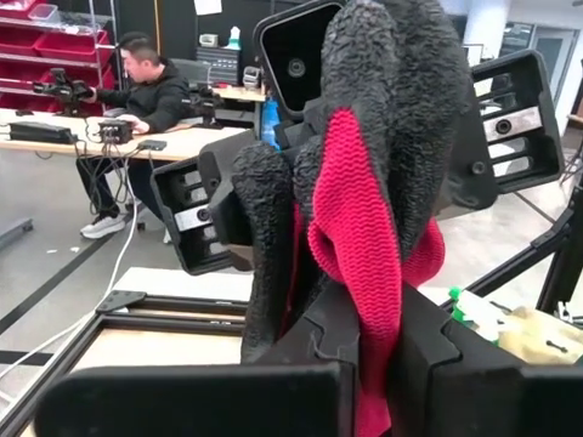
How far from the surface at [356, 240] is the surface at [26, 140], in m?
2.216 m.

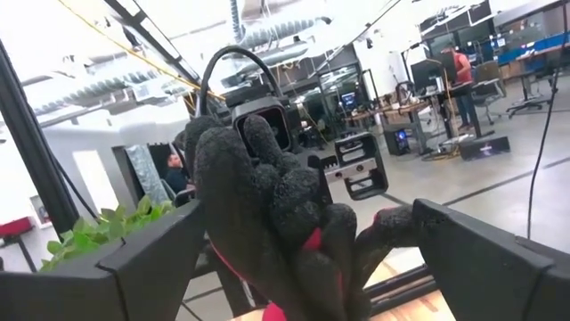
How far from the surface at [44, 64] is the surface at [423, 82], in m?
5.540 m.

